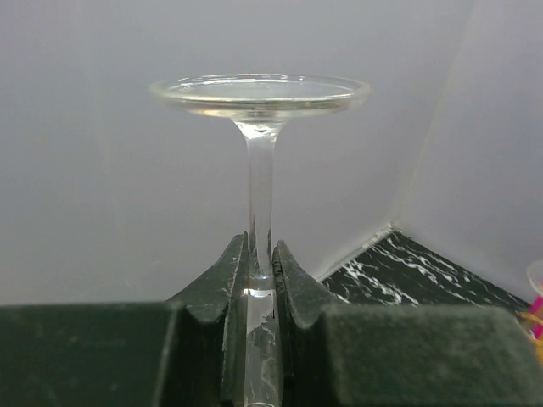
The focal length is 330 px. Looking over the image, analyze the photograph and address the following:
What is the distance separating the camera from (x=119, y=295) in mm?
452

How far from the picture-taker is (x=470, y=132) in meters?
0.809

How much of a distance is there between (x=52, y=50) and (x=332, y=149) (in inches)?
19.12

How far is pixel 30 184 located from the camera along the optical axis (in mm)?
326

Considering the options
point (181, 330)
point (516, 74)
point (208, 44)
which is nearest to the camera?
point (181, 330)

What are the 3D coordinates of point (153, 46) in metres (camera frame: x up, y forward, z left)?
(0.171, 0.353, 0.120)

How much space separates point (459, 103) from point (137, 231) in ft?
2.620

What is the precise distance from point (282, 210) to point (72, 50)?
1.358ft

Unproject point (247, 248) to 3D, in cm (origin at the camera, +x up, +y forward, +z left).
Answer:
(-1.7, 13.3, 0.7)

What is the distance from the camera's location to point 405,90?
0.756 m

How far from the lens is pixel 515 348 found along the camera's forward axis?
0.031 metres

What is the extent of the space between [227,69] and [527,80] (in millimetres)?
667

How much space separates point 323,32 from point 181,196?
1.098 ft

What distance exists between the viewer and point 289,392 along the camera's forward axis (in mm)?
73

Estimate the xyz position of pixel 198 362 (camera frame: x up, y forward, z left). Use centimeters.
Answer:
(-2.4, 5.1, 1.0)

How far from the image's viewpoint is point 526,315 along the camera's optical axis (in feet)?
2.072

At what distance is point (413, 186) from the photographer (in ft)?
3.175

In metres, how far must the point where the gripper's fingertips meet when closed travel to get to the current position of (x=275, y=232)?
0.488

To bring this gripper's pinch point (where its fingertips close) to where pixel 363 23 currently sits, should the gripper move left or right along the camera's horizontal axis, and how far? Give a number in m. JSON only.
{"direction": "right", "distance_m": 0.171}

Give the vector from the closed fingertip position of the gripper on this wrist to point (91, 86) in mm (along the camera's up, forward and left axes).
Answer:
(137, 179, 171)

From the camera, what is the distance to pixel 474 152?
32.06 inches

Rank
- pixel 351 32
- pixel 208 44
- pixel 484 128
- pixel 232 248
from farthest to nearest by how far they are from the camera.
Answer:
pixel 484 128 > pixel 351 32 > pixel 208 44 > pixel 232 248

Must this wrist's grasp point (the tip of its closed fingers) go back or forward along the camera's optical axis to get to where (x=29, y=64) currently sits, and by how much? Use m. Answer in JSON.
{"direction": "forward", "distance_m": 0.138}

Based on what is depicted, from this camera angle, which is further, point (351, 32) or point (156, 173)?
point (351, 32)

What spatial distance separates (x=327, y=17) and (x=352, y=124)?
0.220m

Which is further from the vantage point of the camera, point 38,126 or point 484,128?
point 484,128

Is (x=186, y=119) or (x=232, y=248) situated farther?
(x=186, y=119)
